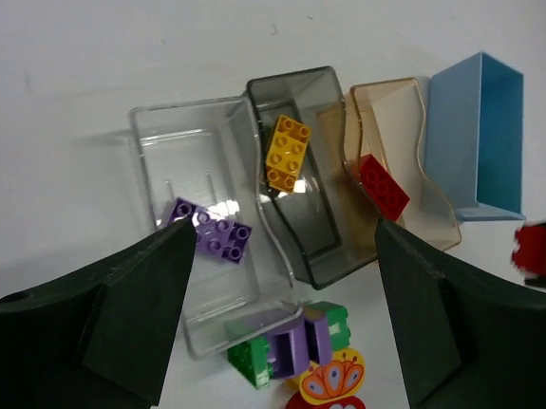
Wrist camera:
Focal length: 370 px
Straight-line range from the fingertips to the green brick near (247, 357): 5.9in.
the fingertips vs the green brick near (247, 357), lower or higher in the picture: Higher.
